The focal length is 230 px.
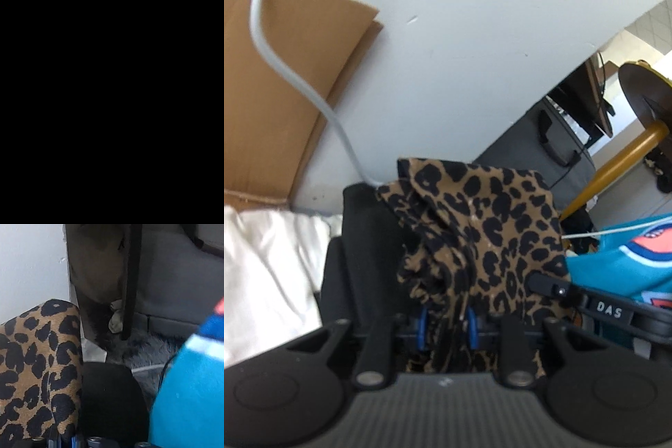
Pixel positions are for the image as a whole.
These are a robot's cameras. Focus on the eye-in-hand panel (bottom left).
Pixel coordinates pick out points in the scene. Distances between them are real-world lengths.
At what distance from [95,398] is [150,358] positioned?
0.197m

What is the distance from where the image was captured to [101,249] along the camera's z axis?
480 millimetres

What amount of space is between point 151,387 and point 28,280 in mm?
218

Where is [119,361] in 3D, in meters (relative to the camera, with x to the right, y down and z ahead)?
(0.014, 0.045, 0.408)

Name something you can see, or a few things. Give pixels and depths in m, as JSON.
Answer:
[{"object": "grey cabinet", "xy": [190, 269], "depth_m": 0.406}]

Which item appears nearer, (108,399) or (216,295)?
(108,399)

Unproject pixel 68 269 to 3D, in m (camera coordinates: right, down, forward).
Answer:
(-0.049, -0.081, 0.262)

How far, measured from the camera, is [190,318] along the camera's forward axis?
448 mm

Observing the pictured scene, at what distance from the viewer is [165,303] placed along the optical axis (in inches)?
17.57

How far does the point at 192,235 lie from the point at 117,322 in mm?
244

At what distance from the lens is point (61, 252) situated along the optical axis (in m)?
0.245

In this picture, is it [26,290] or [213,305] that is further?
[213,305]

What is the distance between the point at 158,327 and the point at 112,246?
0.198 m

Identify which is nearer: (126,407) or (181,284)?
(126,407)

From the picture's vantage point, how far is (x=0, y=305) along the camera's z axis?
25.5 centimetres

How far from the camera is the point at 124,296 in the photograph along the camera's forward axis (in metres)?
0.440

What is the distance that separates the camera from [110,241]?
0.467 meters

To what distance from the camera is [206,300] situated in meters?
0.423
